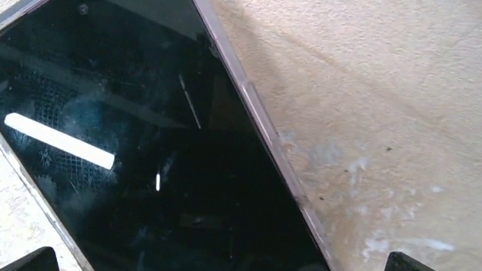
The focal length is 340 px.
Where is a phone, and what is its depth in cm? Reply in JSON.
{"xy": [110, 87], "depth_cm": 9.7}
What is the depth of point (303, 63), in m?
0.10
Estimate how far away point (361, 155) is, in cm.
10.3
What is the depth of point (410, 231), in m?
0.11
